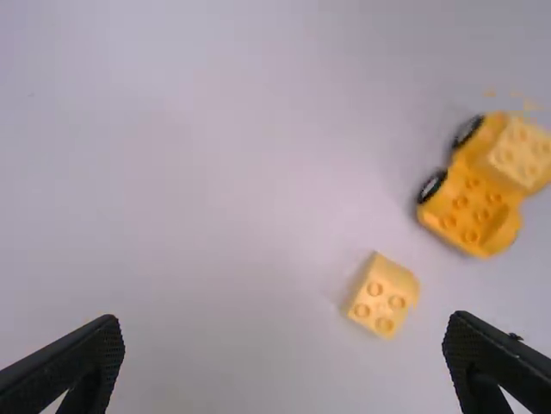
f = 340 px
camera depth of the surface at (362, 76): 248 mm
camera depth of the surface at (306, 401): 219 mm
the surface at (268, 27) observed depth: 253 mm
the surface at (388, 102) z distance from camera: 246 mm
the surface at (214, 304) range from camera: 227 mm
